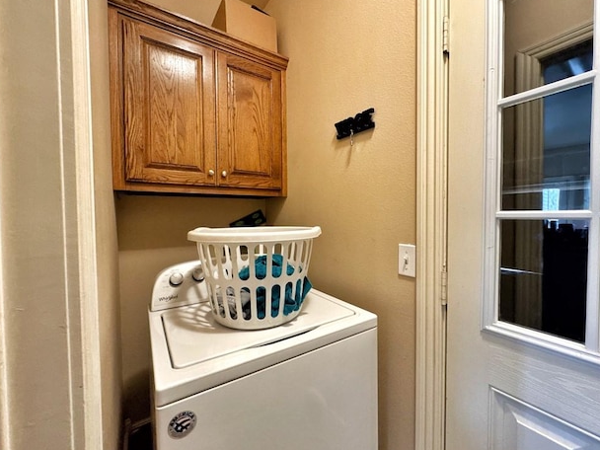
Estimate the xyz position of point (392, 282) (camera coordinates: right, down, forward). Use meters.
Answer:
(0.35, 0.22, 1.02)

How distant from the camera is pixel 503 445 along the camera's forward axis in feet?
2.53

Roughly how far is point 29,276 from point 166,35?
4.11ft

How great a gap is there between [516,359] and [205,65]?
159cm

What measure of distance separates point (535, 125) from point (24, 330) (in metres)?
1.08

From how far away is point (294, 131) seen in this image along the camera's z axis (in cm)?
146

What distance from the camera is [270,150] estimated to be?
4.77ft

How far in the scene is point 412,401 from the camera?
968mm

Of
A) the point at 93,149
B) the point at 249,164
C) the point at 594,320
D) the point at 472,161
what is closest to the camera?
the point at 93,149

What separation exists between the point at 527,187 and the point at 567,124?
0.17 metres

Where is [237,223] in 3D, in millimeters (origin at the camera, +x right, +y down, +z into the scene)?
(-382, -10, 1643)

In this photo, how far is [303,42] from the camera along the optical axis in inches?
53.9

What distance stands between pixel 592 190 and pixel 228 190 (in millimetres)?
1262

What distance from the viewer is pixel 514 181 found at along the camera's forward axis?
0.75m

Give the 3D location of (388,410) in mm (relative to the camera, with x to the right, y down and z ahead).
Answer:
(347, 724, 1053)

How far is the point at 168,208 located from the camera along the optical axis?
4.73ft

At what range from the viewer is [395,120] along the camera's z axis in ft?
3.21

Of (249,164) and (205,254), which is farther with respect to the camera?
(249,164)

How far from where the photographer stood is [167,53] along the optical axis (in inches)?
45.4

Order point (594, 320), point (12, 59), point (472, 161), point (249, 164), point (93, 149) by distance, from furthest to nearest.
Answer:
point (249, 164) > point (472, 161) > point (594, 320) > point (93, 149) > point (12, 59)

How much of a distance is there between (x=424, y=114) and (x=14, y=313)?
1.03 metres

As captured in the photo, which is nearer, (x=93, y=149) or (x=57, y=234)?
(x=57, y=234)

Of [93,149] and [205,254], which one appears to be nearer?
[93,149]
